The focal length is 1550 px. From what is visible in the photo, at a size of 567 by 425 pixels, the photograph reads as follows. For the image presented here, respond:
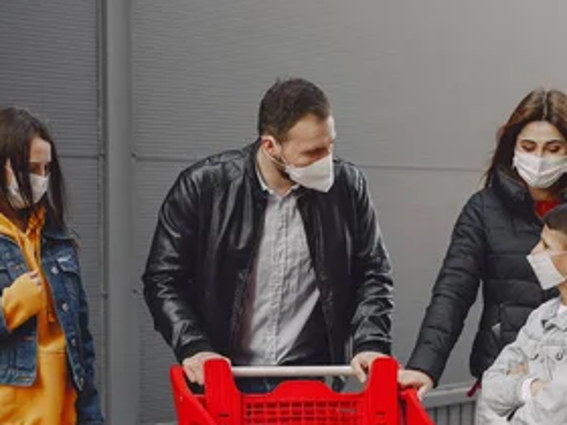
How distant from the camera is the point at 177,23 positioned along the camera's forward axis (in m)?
8.81

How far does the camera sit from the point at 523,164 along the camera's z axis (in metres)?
5.08

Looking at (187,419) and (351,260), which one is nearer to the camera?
(187,419)

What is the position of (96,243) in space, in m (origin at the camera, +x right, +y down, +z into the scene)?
(-1.02, 0.17, 8.39)

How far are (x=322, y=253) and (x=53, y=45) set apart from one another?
3.74 m

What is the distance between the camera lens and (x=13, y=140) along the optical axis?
4.35 meters

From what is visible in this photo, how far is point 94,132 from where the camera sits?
8370 millimetres

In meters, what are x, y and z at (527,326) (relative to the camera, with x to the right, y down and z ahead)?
(0.73, 0.34, 4.63)

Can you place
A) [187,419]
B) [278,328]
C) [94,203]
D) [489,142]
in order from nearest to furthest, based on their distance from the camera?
[187,419], [278,328], [94,203], [489,142]

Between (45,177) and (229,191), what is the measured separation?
0.61 m

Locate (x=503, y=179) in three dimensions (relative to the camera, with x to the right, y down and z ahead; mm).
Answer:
(732, -111, 5175)

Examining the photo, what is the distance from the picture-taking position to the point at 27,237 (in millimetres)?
4489

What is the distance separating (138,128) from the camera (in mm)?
8592

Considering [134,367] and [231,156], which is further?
[134,367]

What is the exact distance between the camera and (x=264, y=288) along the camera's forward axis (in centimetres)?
484

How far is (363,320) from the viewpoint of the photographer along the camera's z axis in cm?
485

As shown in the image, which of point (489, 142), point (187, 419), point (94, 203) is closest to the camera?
point (187, 419)

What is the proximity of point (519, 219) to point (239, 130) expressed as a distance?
166 inches

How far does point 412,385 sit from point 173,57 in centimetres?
479

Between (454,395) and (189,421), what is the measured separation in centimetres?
697

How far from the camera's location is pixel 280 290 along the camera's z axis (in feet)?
15.9

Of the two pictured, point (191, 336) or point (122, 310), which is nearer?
point (191, 336)

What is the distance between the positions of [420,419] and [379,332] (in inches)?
26.6
